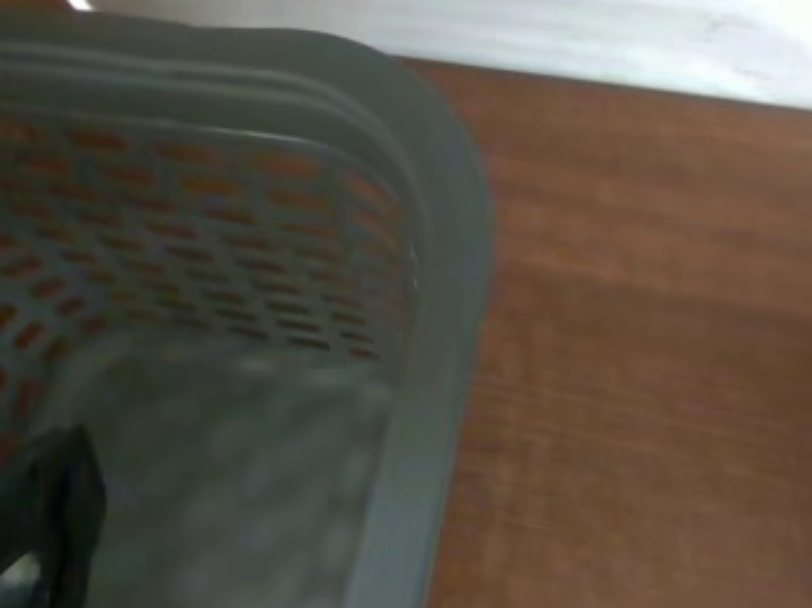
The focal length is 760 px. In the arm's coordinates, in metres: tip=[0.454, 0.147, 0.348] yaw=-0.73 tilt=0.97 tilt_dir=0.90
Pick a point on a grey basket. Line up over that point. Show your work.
Grey basket: at (127, 225)
Going straight down, the gripper lands at: (530, 582)
Offset right in the picture ≈ -0.167 m
Offset up in the picture ≈ 0.131 m
Picture right, in the arm's axes = (cos(yaw), sin(yaw)) = (cos(-0.73), sin(-0.73)) = (0.745, -0.667)
Picture up, in the arm's axes = (-sin(yaw), cos(yaw)) = (0.667, 0.745)
Move = offset right · picture right + offset up · picture up = -0.167 · (0.745, -0.667) + 0.131 · (0.667, 0.745) = (-0.037, 0.209) m
Target = tip + move = (0.454, 0.147) + (-0.037, 0.209) = (0.417, 0.356) m
Length of the move = √((-0.037)² + 0.209²) = 0.212 m
Lined up to begin with (within 0.02 m)? 0.212 ≥ 0.02, so no
